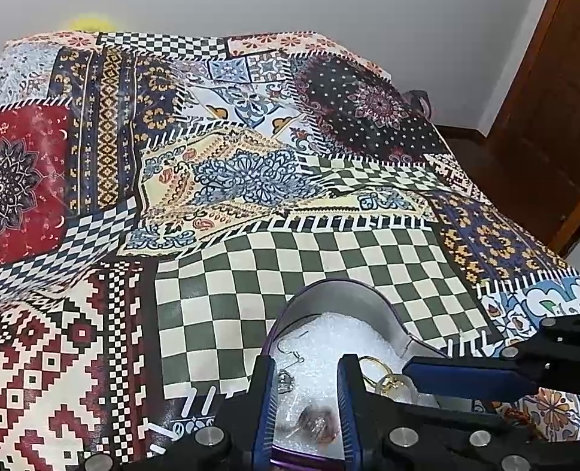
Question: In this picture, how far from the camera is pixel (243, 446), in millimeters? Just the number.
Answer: 74

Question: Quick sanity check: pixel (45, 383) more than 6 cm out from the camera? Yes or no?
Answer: yes

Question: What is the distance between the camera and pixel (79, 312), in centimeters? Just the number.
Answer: 16.9

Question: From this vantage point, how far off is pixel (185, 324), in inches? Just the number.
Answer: 6.9

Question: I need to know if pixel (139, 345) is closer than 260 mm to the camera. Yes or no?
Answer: yes

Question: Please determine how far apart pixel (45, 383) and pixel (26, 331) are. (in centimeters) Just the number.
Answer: 3.2

